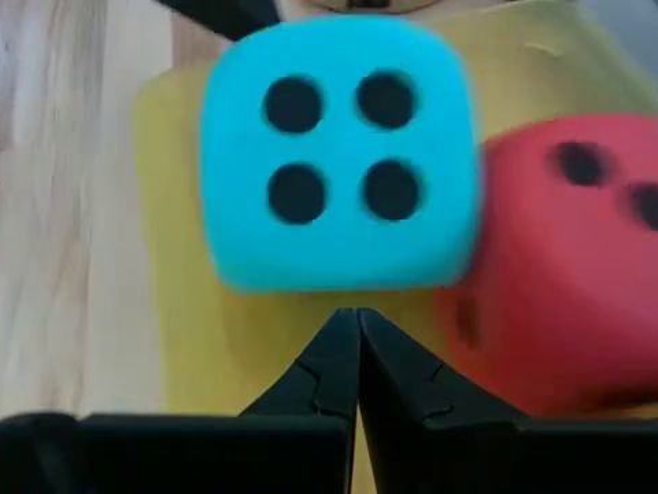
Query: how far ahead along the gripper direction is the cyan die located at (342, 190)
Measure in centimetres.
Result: Approximately 2.3 centimetres.
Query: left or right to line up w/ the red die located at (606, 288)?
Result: Right.
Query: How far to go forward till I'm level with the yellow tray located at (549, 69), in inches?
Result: Approximately 7.4 inches.
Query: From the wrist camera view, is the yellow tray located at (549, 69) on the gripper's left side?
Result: No.
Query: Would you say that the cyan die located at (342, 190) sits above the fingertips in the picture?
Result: Yes.
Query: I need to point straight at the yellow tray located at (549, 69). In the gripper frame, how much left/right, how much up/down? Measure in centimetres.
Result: Right by 12.8 centimetres / up by 6.3 centimetres.
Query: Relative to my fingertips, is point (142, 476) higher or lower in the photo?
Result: Lower.
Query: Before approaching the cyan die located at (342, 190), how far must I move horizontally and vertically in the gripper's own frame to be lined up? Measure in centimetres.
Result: Left by 0.3 centimetres / up by 2.8 centimetres.
